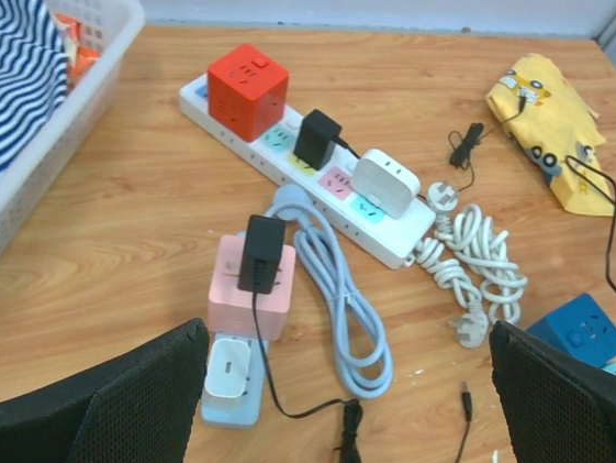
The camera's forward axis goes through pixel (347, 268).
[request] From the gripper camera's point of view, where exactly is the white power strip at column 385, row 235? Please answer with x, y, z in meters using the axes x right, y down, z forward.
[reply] 0.039, -0.033, 0.480
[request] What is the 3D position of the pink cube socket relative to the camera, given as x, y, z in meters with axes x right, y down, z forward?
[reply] -0.090, 0.041, 0.367
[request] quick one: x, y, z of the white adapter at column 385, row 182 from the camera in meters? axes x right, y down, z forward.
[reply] 0.037, -0.084, 0.458
